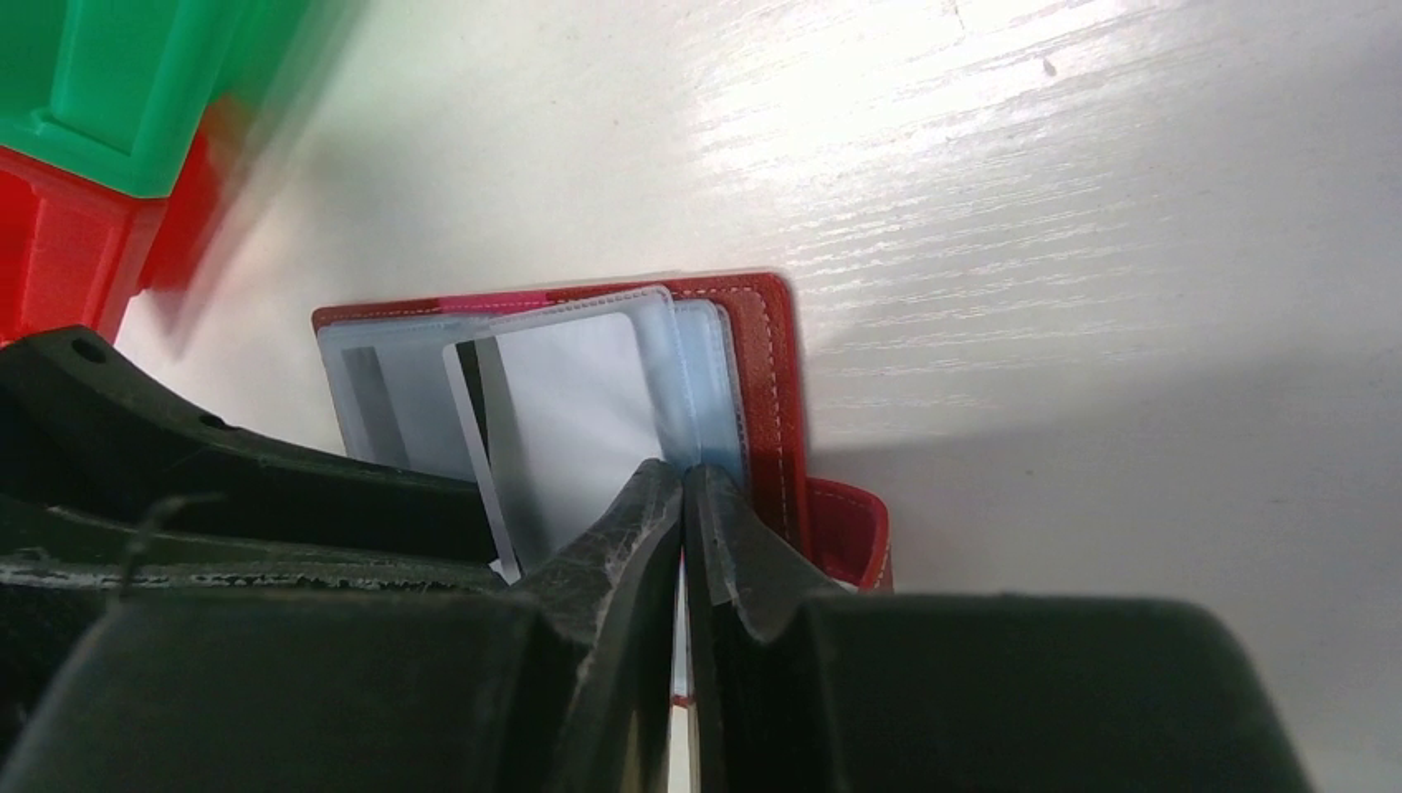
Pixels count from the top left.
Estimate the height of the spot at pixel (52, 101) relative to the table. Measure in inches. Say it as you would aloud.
Two inches.
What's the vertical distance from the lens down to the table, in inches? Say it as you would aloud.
Five inches.
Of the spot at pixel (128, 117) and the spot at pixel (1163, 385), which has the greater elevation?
The spot at pixel (128, 117).
